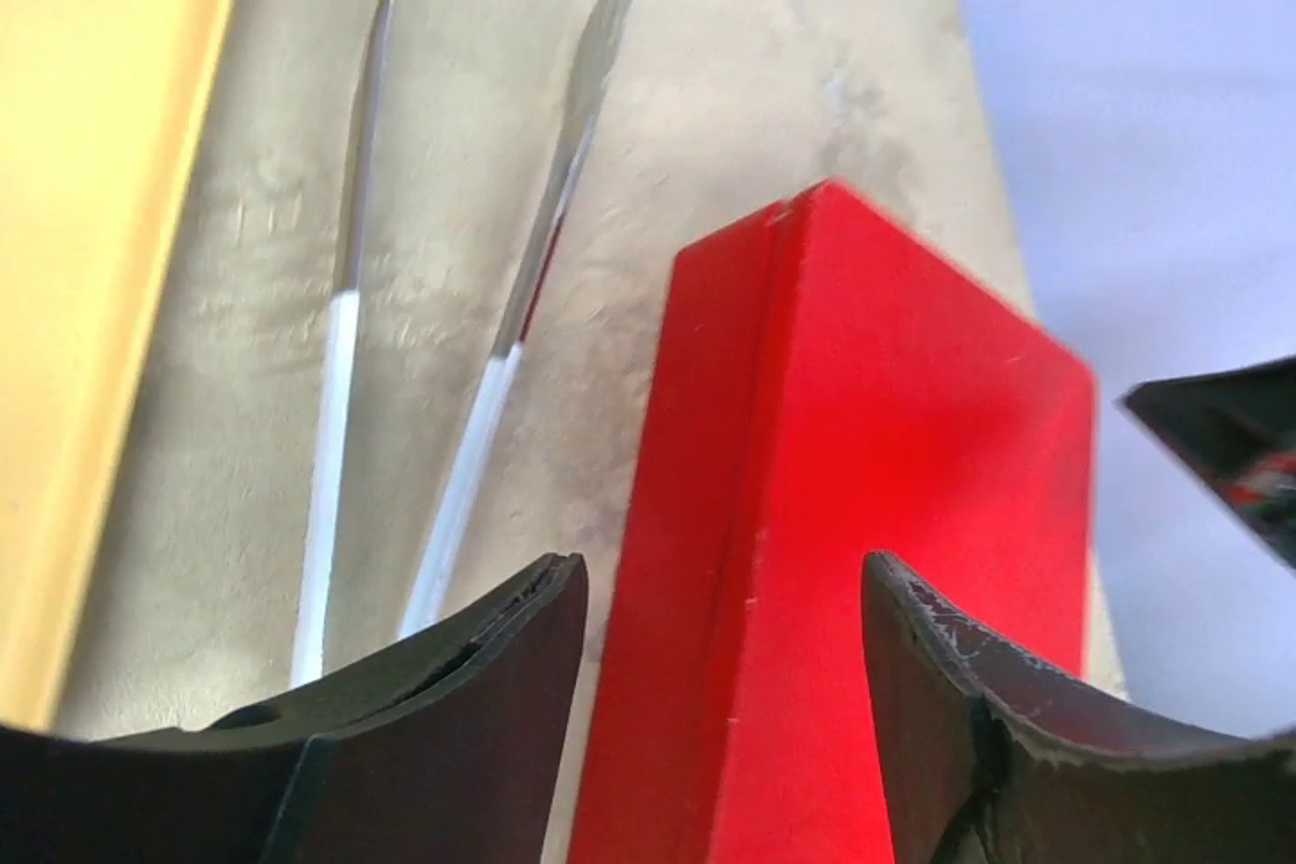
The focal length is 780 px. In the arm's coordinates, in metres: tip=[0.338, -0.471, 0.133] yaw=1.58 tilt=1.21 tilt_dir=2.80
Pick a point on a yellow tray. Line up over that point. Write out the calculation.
Yellow tray: at (101, 63)
Where the gripper would land: (472, 591)
Offset right in the image ≈ -0.106 m
Offset up in the image ≈ 0.119 m
Image right, in the arm's axes = (cos(yaw), sin(yaw)) = (cos(1.58), sin(1.58)) = (-0.009, 1.000)
Image up, in the arm's axes = (-sin(yaw), cos(yaw)) = (-1.000, -0.009)
Move = offset right × image right + offset up × image up = -0.106 × (-0.009, 1.000) + 0.119 × (-1.000, -0.009) = (-0.118, -0.107) m
Goal = tip + move = (0.338, -0.471) + (-0.118, -0.107) = (0.220, -0.578) m
Length of the move = √((-0.118)² + (-0.107)²) = 0.159 m
Lined up to begin with (within 0.02 m)? 0.159 ≥ 0.02, so no
